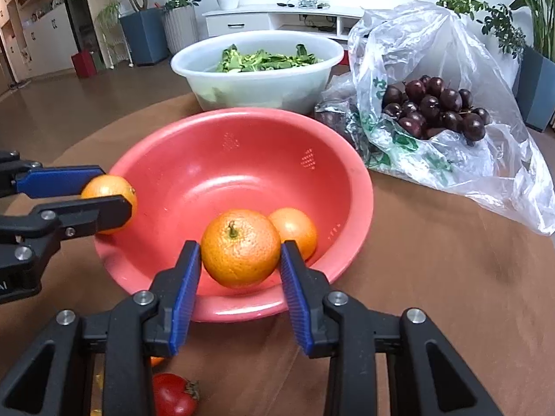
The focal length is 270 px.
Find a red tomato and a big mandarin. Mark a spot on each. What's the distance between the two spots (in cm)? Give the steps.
Red tomato: pixel (176, 396), depth ≈ 10.7 cm
Big mandarin: pixel (239, 242), depth ≈ 11.1 cm
Offset across the image ≈ 9.6 cm
Depth offset = 11.1 − 10.7 = 0.4 cm
Total distance = √(offset across the image² + depth offset²) = √(9.6² + 0.4²) = 9.6 cm
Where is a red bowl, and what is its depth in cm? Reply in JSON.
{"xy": [205, 165], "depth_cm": 25.9}
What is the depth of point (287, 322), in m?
0.158
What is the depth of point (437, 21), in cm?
20.7
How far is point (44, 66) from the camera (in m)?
3.081
